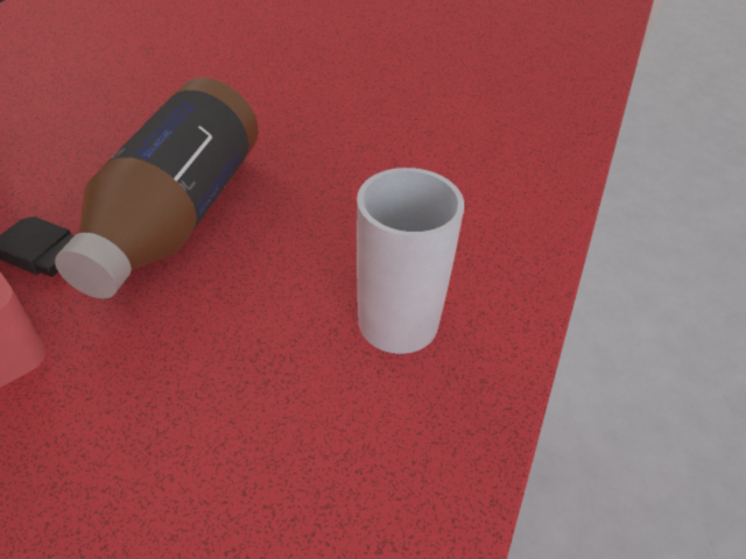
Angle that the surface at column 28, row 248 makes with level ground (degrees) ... 0
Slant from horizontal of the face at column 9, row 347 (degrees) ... 90
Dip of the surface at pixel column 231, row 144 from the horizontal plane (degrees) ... 73
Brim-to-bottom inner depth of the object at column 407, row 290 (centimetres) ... 6.9
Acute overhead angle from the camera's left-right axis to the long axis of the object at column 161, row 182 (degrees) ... 75
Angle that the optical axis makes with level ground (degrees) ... 46
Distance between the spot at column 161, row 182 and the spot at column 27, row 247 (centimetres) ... 8.4
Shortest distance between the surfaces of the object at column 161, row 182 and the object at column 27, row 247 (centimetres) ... 1.1
